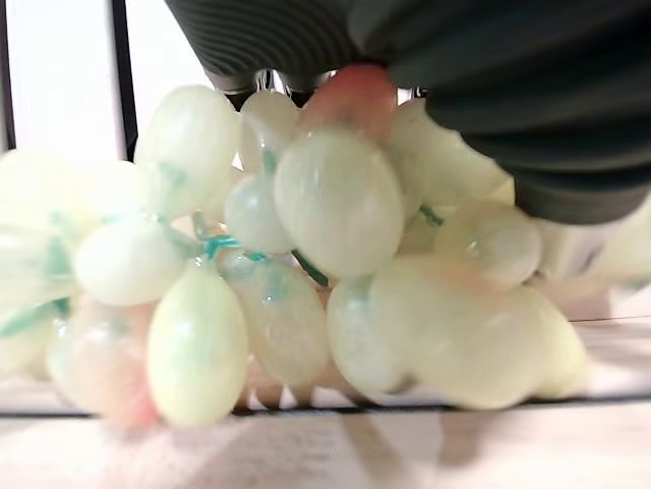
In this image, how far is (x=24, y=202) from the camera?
0.255ft

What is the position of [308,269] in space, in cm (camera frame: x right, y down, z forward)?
(-0.6, 0.3, 8.6)

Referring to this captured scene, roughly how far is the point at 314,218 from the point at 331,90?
1.21 inches

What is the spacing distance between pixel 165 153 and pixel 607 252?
0.120 metres

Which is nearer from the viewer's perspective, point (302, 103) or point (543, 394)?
point (543, 394)

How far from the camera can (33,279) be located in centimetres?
7.6

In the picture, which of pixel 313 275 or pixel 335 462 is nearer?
pixel 335 462

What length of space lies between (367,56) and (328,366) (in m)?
0.071

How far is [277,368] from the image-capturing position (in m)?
0.083

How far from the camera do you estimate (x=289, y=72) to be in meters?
0.079

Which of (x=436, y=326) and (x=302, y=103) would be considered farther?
(x=302, y=103)

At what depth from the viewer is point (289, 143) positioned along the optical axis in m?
0.080

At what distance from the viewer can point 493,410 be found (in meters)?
0.072

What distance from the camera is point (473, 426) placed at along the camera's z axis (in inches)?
2.80

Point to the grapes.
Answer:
(336, 204)

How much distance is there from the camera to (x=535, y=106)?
0.046 m

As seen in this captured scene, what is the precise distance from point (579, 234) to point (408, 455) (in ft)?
0.225

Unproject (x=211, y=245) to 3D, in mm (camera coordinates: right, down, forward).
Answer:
(-33, -4, 89)
